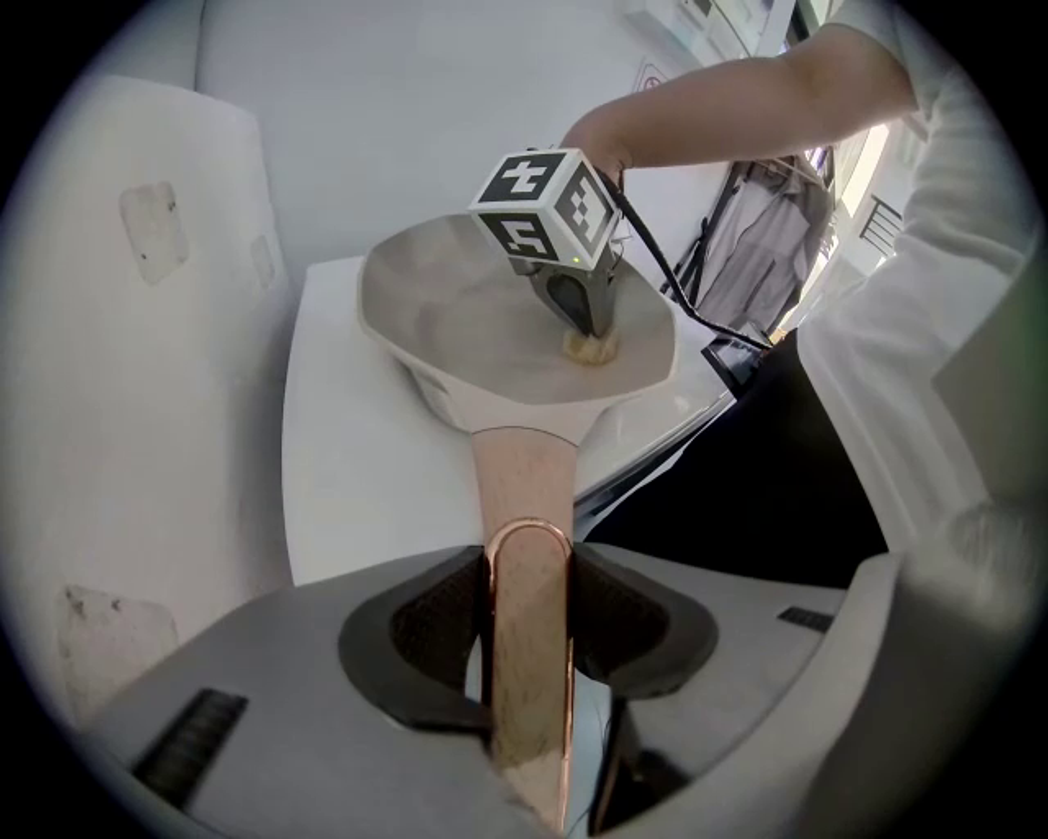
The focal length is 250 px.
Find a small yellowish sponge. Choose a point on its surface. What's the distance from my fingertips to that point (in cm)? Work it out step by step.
Where the fingertips would meet: at (543, 533), depth ≈ 11.0 cm
Small yellowish sponge: at (587, 351), depth ≈ 27.9 cm
Ahead = object depth - fingertip depth = 27.9 - 11.0 = 16.9 cm
Right of the fingertips ≈ 6.3 cm
Down from the fingertips ≈ -13.4 cm
Distance = √(ahead² + right² + down²) = √(16.9² + 6.3² + (-13.4)²) = 22.5 cm
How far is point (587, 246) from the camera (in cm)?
14.2
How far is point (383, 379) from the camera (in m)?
0.175
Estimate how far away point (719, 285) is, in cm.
79.4
